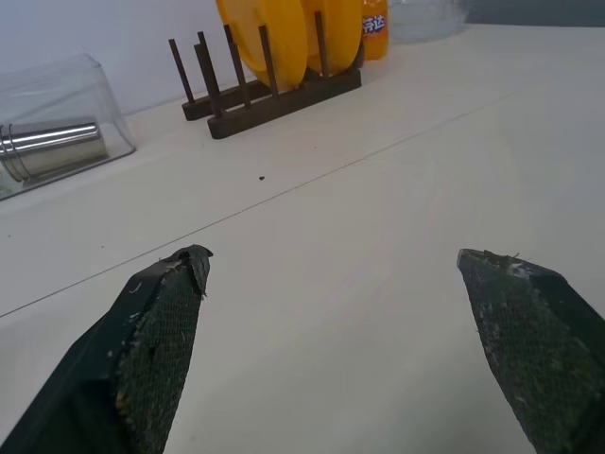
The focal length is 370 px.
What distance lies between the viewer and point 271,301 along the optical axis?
0.196 m

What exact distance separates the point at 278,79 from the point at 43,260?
1.010ft

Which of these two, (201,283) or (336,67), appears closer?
(201,283)

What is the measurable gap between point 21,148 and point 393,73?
1.473 feet

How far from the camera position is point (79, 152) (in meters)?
0.400

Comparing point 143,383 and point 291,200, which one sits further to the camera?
point 291,200

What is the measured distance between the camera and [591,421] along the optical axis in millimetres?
60

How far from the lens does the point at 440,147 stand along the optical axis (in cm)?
30.7

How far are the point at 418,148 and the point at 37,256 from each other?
12.19 inches

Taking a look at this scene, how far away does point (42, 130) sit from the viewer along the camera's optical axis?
1.257 ft

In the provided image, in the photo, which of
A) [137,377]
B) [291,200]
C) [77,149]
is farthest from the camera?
[77,149]

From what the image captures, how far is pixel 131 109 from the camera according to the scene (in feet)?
1.812

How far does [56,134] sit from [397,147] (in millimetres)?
349

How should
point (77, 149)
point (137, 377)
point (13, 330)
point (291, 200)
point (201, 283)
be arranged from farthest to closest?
point (77, 149)
point (291, 200)
point (13, 330)
point (201, 283)
point (137, 377)

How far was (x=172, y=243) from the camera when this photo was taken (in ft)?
0.850

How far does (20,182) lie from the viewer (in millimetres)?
384

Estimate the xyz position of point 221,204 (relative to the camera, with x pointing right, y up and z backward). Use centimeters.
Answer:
(-6.4, 1.8, -29.1)

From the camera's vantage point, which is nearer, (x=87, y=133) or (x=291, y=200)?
(x=291, y=200)

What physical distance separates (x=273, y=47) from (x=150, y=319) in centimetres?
39.6

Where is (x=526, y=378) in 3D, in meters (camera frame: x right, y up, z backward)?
(0.043, -0.029, -0.072)

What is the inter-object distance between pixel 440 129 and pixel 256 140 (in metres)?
0.181

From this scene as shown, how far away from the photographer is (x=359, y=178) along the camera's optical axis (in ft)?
0.943

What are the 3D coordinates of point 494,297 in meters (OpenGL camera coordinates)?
(0.043, -0.016, -0.083)
